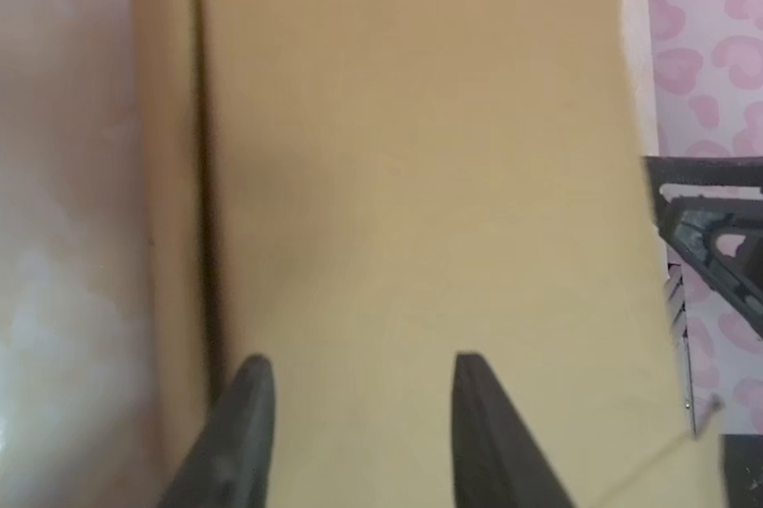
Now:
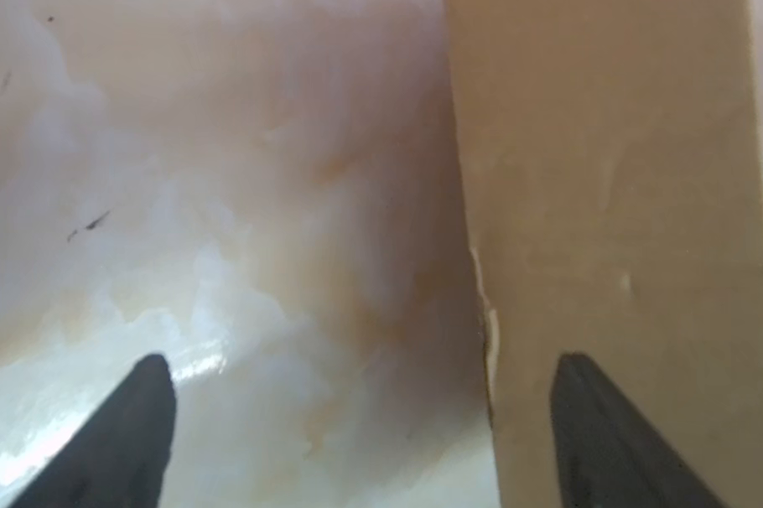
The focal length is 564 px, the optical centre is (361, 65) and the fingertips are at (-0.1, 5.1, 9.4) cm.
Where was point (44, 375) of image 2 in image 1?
out of view
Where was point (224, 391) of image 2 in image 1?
[48, 399]
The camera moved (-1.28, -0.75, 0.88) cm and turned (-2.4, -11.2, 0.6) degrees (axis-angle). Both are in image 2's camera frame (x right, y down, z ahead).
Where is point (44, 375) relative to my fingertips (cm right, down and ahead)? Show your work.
Same point in image 1: out of view, so can't triangulate
Depth by eye ≈ 12.8 cm
Right of the camera ≈ -7.2 cm
Down from the camera ≈ 6.6 cm
Offset = (right, down, depth) - fingertips = (-7.2, 6.6, 12.8) - (-0.1, 5.1, 9.4) = (-7.1, 1.5, 3.4) cm
Between the fingers? no
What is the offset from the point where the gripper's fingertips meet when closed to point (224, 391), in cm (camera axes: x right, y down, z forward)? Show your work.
Same point in image 1: (48, 399)
Lens distortion: small
Without the rotation = (48, 399) rotated by (2.4, 11.2, -0.6) degrees = (188, 345)
Disparity in y = 345 - 391 = -46 px
Pixels from centre = 345 - 65 = 280 px
Depth = (focal length · move down - pixels from centre · move ahead) / disparity = (564 · (-0.75) - 280 · 0.88) / (-46) = (-423 - 246.4) / (-46) = -669.4 / (-46) = 14.6 cm
Right of the camera ≈ -3.5 cm
Down from the camera ≈ 7.9 cm
Offset = (right, down, depth) - fingertips = (-3.5, 7.9, 14.6) - (-0.1, 5.1, 9.4) = (-3.4, 2.8, 5.2) cm
Between the fingers? no
